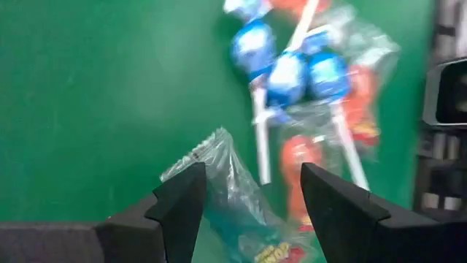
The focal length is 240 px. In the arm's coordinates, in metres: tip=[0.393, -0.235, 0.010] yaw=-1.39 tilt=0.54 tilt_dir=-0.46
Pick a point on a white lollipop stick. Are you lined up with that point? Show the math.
White lollipop stick: pixel (359, 177)
Where the gripper would land: (245, 172)
Error right in the image ≈ 0.075 m
Error up in the image ≈ -0.006 m
Image right, in the arm's axes = (cos(yaw), sin(yaw)) = (cos(-1.39), sin(-1.39)) = (0.180, -0.984)
Image up, in the arm's axes = (-sin(yaw), cos(yaw)) = (0.984, 0.180)
Move = error right × image right + error up × image up = 0.075 × (0.180, -0.984) + (-0.006) × (0.984, 0.180) = (0.008, -0.075) m
New position = tip + move = (0.393, -0.235) + (0.008, -0.075) = (0.401, -0.310) m
Distance to move = √(0.008² + (-0.075)²) = 0.075 m
Lined up (within 0.02 m)? 0.075 ≥ 0.02, so no
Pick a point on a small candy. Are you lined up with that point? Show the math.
Small candy: pixel (287, 77)
Where the gripper would land: (245, 172)
Error right in the image ≈ 0.017 m
Error up in the image ≈ 0.048 m
Image right, in the arm's axes = (cos(yaw), sin(yaw)) = (cos(-1.39), sin(-1.39)) = (0.180, -0.984)
Image up, in the arm's axes = (-sin(yaw), cos(yaw)) = (0.984, 0.180)
Move = error right × image right + error up × image up = 0.017 × (0.180, -0.984) + 0.048 × (0.984, 0.180) = (0.050, -0.008) m
New position = tip + move = (0.393, -0.235) + (0.050, -0.008) = (0.443, -0.243) m
Distance to move = √(0.050² + (-0.008)²) = 0.051 m
Lined up (within 0.02 m)? 0.051 ≥ 0.02, so no
